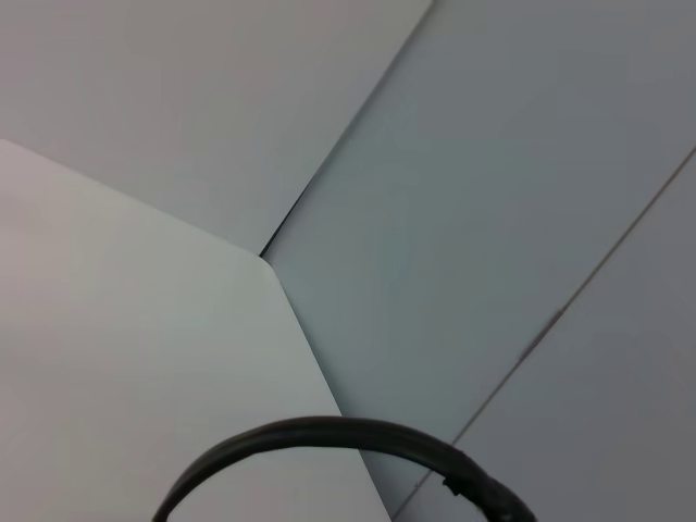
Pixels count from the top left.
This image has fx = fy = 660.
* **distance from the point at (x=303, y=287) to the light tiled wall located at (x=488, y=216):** 0.255m
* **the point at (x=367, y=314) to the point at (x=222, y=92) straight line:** 0.280m
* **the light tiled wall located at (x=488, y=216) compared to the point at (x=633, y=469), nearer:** the point at (x=633, y=469)
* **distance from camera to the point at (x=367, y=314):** 0.624m
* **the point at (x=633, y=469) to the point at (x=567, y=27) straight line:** 0.356m
